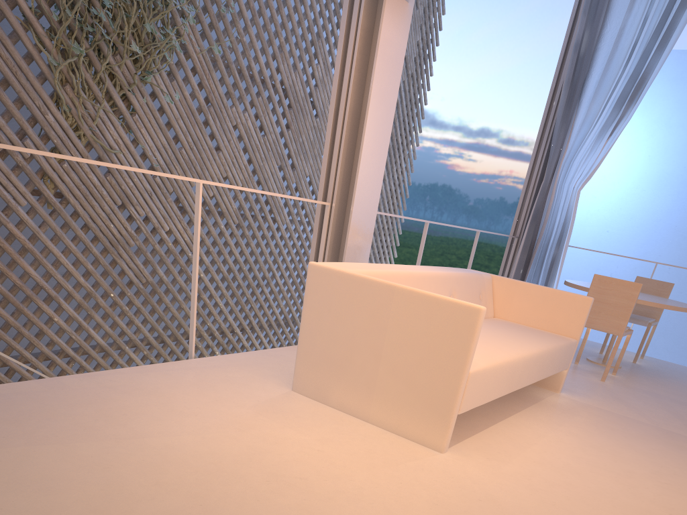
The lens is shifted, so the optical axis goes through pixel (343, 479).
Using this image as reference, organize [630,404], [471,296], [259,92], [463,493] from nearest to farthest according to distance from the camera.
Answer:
[463,493], [471,296], [630,404], [259,92]

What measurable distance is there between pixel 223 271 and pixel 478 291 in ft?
7.28

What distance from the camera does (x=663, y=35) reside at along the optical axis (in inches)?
105

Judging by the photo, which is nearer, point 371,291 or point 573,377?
point 371,291

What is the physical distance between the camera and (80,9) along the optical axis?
7.73ft

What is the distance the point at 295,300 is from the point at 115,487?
3.83 m

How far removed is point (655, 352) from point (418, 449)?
8.68m

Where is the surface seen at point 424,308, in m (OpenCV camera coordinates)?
(0.18, -0.39, 1.26)

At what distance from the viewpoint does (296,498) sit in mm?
1021

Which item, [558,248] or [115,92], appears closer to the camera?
[115,92]

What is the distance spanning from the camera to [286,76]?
11.5ft

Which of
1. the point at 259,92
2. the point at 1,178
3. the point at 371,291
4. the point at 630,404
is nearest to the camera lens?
the point at 371,291

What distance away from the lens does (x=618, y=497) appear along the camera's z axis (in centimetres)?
128

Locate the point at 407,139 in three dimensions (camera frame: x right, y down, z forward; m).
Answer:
(0.59, -3.15, 5.11)

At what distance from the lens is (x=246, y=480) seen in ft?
3.44

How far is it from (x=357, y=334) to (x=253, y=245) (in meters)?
2.81

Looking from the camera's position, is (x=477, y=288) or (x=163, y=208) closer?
(x=477, y=288)

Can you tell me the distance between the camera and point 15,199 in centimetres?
242

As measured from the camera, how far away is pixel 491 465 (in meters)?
1.32

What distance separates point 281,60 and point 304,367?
9.86 ft

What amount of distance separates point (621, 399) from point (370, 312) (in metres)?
1.30

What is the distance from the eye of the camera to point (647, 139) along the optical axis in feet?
25.6

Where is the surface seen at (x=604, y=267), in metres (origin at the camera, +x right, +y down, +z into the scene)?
(4.04, -3.29, 8.55)
